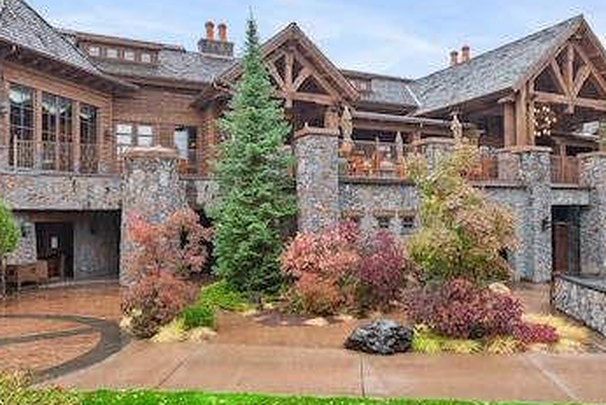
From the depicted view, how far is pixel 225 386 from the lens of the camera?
23.2ft

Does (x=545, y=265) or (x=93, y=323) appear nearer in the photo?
(x=93, y=323)

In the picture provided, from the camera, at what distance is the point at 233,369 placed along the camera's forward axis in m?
7.91

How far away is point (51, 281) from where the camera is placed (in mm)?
17499

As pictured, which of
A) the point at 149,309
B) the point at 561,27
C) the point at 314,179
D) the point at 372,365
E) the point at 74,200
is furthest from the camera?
the point at 561,27

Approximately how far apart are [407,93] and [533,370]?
20.2m

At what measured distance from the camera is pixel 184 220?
35.1ft

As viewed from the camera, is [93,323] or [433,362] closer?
[433,362]

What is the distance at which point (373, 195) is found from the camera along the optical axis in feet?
50.2

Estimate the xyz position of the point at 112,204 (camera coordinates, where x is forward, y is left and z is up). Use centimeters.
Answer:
(1749, 660, -6)

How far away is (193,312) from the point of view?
1034 cm

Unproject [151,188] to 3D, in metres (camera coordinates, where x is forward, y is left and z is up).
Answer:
(15.35, 4.62, 0.43)

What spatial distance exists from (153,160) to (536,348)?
11632 mm

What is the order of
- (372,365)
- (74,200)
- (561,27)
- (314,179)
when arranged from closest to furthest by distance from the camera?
(372,365) → (314,179) → (74,200) → (561,27)

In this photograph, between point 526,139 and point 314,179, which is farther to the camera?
point 526,139

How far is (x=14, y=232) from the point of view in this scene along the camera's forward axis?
14099mm

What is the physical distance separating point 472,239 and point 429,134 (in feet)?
43.9

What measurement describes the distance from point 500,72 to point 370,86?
251 inches

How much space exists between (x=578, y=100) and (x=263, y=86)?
13.9 meters

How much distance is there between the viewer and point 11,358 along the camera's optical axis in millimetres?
8381

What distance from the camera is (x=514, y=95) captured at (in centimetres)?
1945

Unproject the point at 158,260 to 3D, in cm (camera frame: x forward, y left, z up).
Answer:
(1070, 308, -124)

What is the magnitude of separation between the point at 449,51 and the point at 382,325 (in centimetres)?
2486
